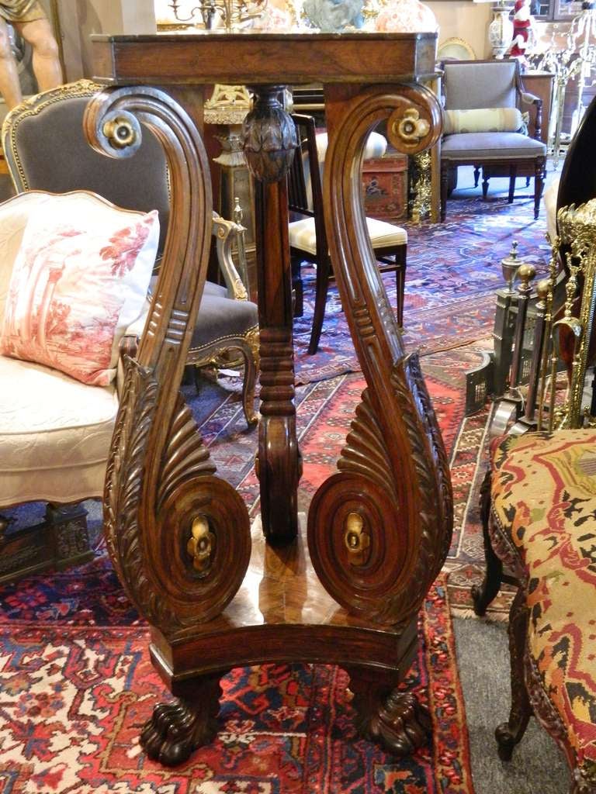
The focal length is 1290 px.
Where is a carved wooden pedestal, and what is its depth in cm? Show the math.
Pixel: (386, 439)
Opposite edges: (213, 733), (264, 39)
Size in pixels = sqrt((264 - 213)^2 + (733 - 39)^2) = 696 px
Physical size ≈ 100.6 cm
Distance = focal length * physical size / size in pixels = 1290 * 100.6 / 696 = 186.5 cm
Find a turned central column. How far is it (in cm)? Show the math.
Pixel: (274, 310)
Opposite edges: (268, 88), (280, 542)
Size in pixels = sqrt((280 - 268)^2 + (542 - 88)^2) = 454 px
Physical size ≈ 71.7 cm
Distance = focal length * physical size / size in pixels = 1290 * 71.7 / 454 = 203.7 cm
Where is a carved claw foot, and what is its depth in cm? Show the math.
Pixel: (182, 725)
Opposite edges: (150, 757), (220, 689)
Size in pixels = sqrt((220 - 150)^2 + (757 - 689)^2) = 98 px
Physical size ≈ 15.4 cm
Distance = focal length * physical size / size in pixels = 1290 * 15.4 / 98 = 202.7 cm
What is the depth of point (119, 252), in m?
2.520
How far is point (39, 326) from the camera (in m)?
2.536
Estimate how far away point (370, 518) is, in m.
1.869
